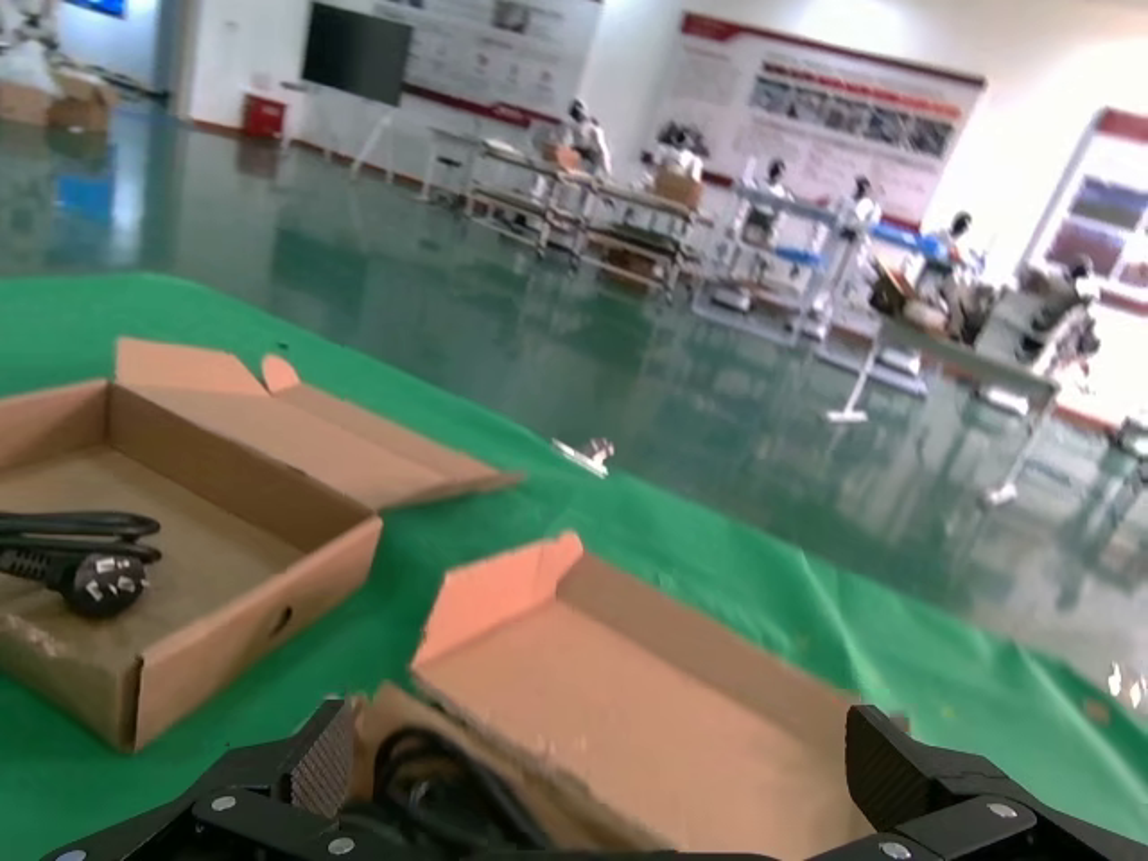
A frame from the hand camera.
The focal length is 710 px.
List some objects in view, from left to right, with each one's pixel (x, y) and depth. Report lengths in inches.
1. open cardboard box: [86, 104], 185.3 in
2. black power cable: [95, 562], 14.5 in
3. red box: [264, 117], 219.7 in
4. open cardboard box: [268, 495], 18.5 in
5. black display screen: [366, 56], 207.8 in
6. black power cable: [431, 790], 12.0 in
7. wall poster board: [510, 61], 202.8 in
8. open cardboard box: [564, 156], 186.9 in
9. humanoid robot: [582, 133], 189.3 in
10. open cardboard box: [626, 716], 15.7 in
11. open cardboard box: [669, 185], 174.2 in
12. humanoid robot: [680, 149], 186.1 in
13. humanoid robot: [759, 226], 175.0 in
14. wall poster board: [836, 115], 170.5 in
15. humanoid robot: [858, 212], 159.2 in
16. humanoid robot: [946, 252], 153.9 in
17. humanoid robot: [1064, 323], 95.6 in
18. wall poster board: [1098, 210], 146.9 in

